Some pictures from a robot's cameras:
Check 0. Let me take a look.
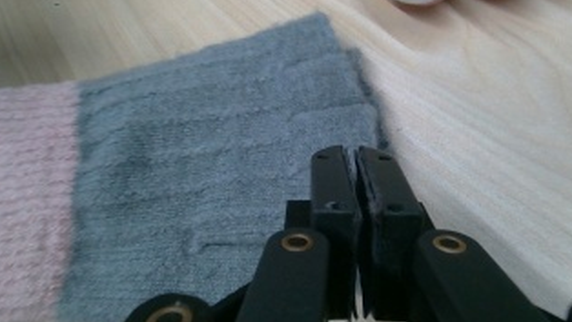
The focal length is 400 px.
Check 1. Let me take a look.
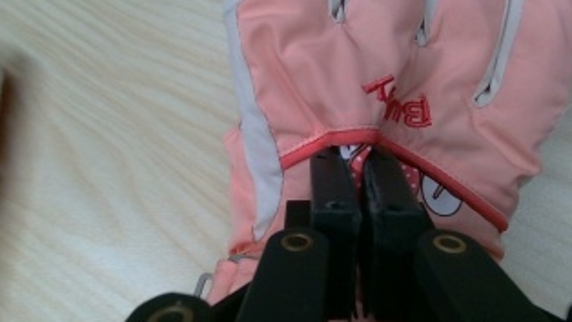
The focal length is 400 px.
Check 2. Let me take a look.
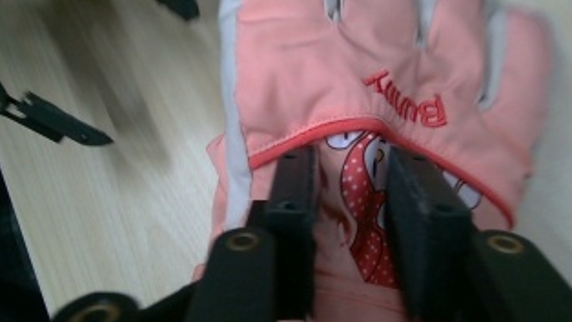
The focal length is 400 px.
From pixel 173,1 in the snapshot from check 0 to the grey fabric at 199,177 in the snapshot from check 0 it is 0.138 m.
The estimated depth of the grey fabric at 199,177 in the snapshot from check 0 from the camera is 0.130 m.
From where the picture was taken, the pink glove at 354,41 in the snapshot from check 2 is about 0.105 m away.
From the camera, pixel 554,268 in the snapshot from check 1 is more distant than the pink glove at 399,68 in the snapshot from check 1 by 0.021 m.
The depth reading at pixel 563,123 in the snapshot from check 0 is 0.128 m.
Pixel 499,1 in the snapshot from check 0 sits 0.157 m from the camera.
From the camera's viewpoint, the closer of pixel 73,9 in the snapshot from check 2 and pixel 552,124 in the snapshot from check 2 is pixel 552,124 in the snapshot from check 2.
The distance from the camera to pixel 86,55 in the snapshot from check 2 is 0.245 m.
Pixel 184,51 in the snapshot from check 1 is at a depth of 0.183 m.
